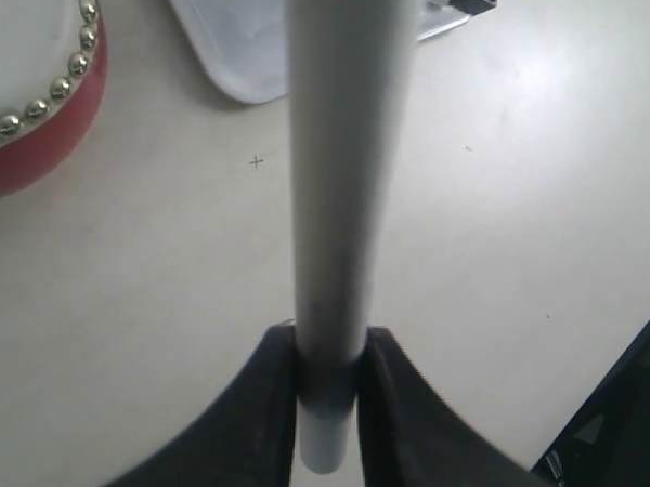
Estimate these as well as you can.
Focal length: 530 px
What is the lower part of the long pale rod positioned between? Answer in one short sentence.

It is between the two black gripper fingers.

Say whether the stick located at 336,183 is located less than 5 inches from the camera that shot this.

yep

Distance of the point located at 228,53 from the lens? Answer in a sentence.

The point located at 228,53 is at a depth of 13 inches.

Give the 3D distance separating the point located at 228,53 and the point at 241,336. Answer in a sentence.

The straight-line distance between the point located at 228,53 and the point at 241,336 is 7 inches.

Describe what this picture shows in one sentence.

A black gripper holds a long whitish rod above a pale surface, with part of a red-sided round object edged in metallic studs at the upper left and a light grey flat object behind the rod at the top.

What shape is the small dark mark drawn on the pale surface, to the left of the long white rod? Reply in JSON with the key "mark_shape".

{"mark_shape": "plus sign"}

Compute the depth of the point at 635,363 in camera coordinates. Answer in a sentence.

From the lens, the point at 635,363 is about 19 inches away.

